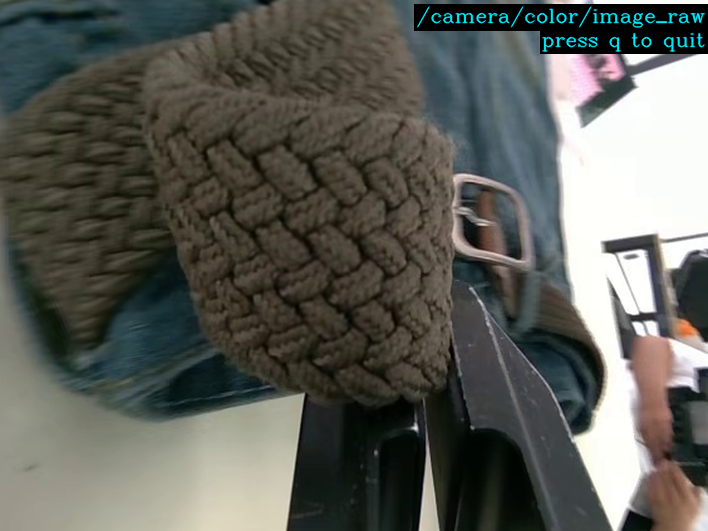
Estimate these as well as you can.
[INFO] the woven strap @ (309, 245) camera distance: 0.06 m
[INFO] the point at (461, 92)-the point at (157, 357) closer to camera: The point at (157, 357)
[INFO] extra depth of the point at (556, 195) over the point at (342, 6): 0.36 m
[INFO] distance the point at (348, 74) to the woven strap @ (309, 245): 0.04 m
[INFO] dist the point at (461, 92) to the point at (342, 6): 0.19 m
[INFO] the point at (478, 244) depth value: 0.22 m
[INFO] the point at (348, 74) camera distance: 0.08 m
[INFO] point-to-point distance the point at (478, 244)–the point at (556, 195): 0.26 m
